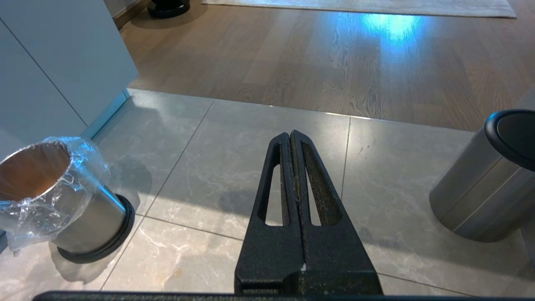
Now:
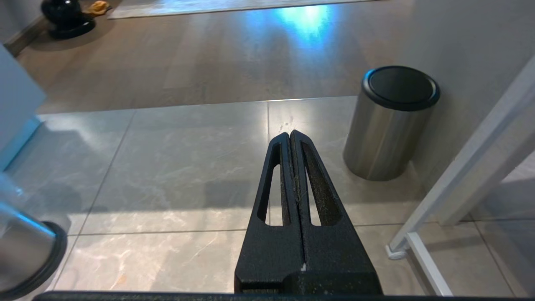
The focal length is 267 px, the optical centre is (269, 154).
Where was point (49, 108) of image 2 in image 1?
[138, 84]
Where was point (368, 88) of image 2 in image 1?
[492, 132]
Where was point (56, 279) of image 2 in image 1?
[120, 254]
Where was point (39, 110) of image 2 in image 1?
[130, 85]
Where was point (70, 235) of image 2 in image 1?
[137, 214]
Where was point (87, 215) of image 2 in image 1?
[154, 198]
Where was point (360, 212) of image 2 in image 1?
[443, 272]
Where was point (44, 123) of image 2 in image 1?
[131, 97]
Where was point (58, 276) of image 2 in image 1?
[122, 252]
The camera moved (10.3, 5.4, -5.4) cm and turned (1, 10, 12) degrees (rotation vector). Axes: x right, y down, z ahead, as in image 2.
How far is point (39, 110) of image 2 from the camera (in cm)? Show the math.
Match in image 1: (130, 85)
Lens distortion: small
Without the rotation = (130, 85) rotated by (-1, -10, -12) degrees = (52, 121)
Parallax in x = 52 - 39 = 13 px
Pixels from centre = 52 - 269 = -217 px
Depth = (focal length × move right - pixels from centre × move ahead) / parallax = (267 × 10.3 - (-217) × (-5.4)) / 13 = (2750.1 - 1171.8) / 13 = 1578.3 / 13 = 121.4 cm
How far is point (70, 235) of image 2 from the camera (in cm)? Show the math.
Match in image 1: (137, 214)
Lens distortion: small
Without the rotation = (137, 214) rotated by (-1, -10, -12) degrees = (91, 260)
Parallax in y = 260 - 235 = 25 px
Pixels from centre = 260 - 154 = 106 px
Depth = (focal length × move down - pixels from centre × move ahead) / parallax = (267 × 5.4 - 106 × (-5.4)) / 25 = (1441.8 - (-572.4)) / 25 = 2014.2 / 25 = 80.6 cm
